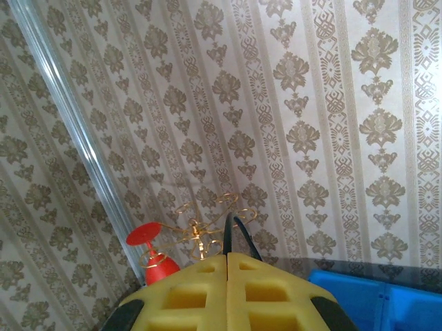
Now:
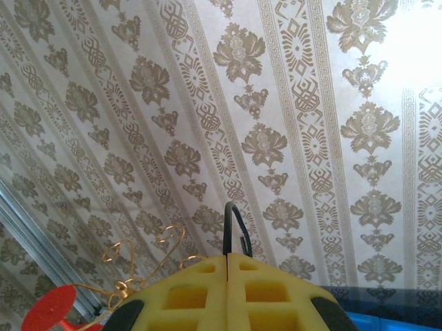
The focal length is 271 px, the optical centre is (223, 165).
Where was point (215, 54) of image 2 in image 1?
[274, 71]
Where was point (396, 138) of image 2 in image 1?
[400, 135]
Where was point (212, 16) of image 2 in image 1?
[275, 47]
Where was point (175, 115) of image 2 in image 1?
[241, 112]
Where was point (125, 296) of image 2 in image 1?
[195, 230]
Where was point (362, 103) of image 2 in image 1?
[374, 109]
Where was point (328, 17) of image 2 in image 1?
[352, 50]
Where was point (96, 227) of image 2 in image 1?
[163, 199]
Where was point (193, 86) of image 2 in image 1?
[256, 92]
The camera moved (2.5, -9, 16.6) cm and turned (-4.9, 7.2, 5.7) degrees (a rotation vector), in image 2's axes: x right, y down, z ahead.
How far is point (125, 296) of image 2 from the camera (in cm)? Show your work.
In image 1: (195, 230)
Lens distortion: small
Without the rotation = (195, 230) rotated by (4.9, -7.2, -5.7) degrees = (166, 211)
Disparity in y = 211 − 296 = -85 px
Pixels from centre = 211 − 165 = 46 px
Depth = (focal length × move down − pixels from centre × move ahead) ÷ disparity = (271 × (-9) − 46 × 16.6) ÷ (-85) = (-2439 − 763.6) ÷ (-85) = -3202.6 ÷ (-85) = 37.7 cm
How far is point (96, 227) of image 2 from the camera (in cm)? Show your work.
In image 1: (163, 199)
Lens distortion: small
Without the rotation = (163, 199) rotated by (4.9, -7.2, -5.7) degrees = (129, 184)
Disparity in y = 184 − 227 = -43 px
Pixels from centre = 184 − 165 = 19 px
Depth = (focal length × move down − pixels from centre × move ahead) ÷ disparity = (271 × (-9) − 19 × 16.6) ÷ (-43) = (-2439 − 315.4) ÷ (-43) = -2754.4 ÷ (-43) = 64.1 cm
